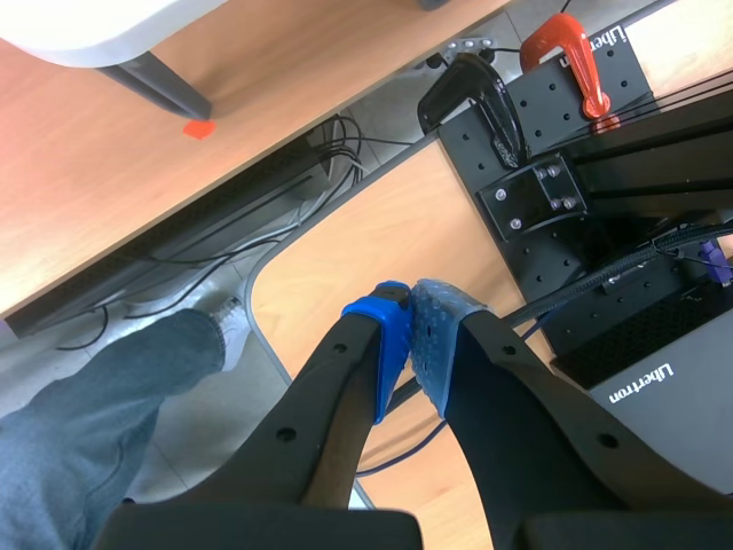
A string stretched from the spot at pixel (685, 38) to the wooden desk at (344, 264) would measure 37.9 cm.
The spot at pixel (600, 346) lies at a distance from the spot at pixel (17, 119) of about 59.2 cm.
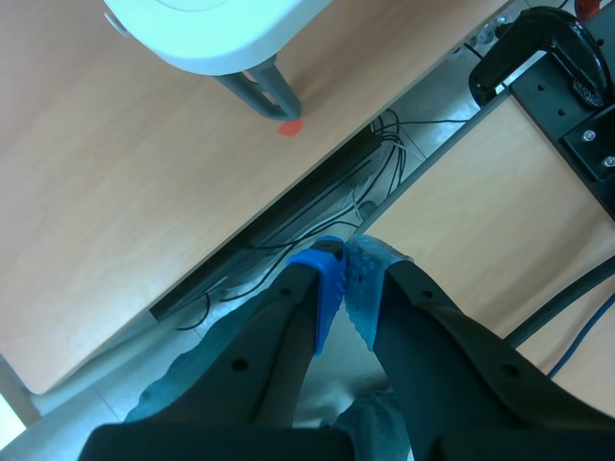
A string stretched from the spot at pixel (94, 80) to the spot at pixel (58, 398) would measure 46.0 cm.
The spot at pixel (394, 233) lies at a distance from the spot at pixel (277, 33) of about 24.6 cm.
